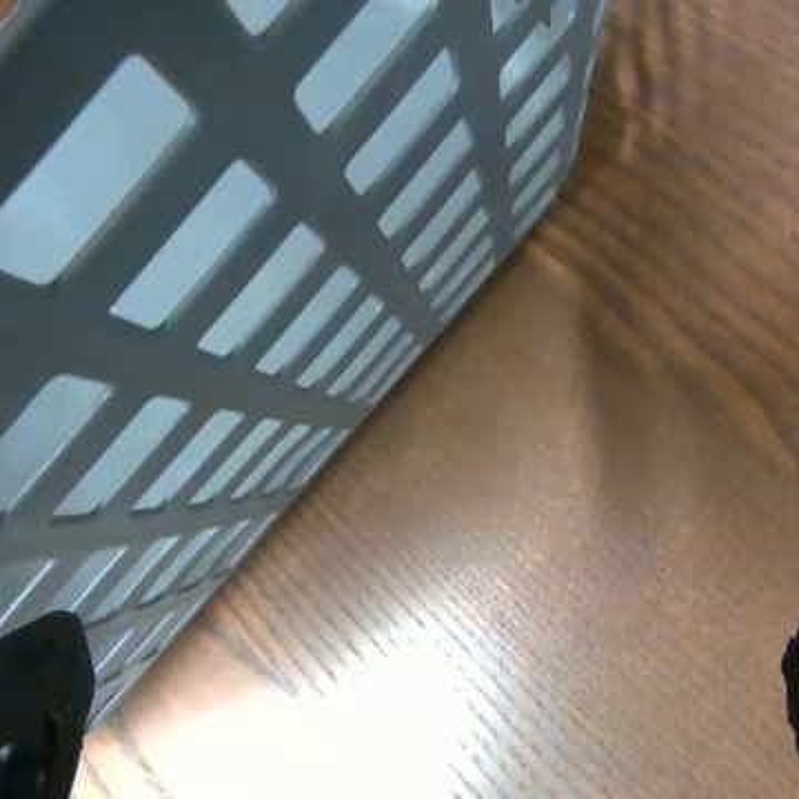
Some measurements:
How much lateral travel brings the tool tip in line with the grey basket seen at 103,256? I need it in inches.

Left by 1.4 inches.

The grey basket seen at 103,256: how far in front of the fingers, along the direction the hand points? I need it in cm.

0.9 centimeters.

